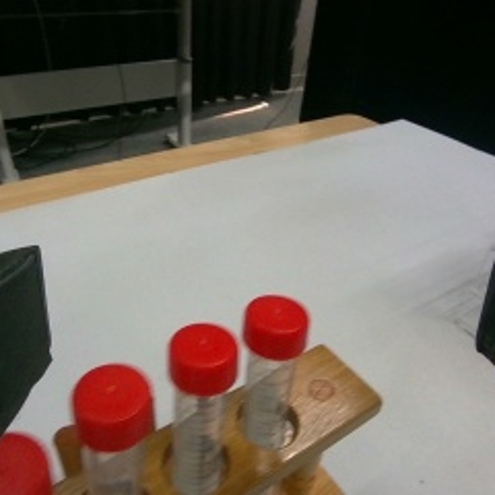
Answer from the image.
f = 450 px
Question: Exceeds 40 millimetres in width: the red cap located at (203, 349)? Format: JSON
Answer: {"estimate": false}

